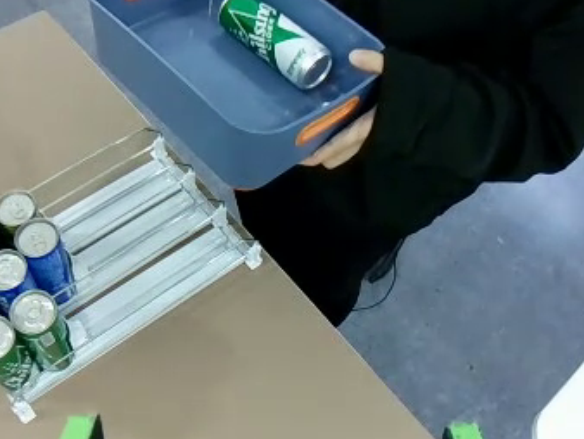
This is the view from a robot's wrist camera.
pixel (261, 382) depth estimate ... 754 mm.
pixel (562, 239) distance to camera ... 2091 mm.
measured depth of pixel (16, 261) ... 645 mm.
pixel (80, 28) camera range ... 2259 mm.
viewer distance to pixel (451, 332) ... 1837 mm.
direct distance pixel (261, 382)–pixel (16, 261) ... 332 mm.
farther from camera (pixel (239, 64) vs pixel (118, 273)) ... Pixel (118, 273).
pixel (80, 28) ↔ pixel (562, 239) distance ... 1976 mm.
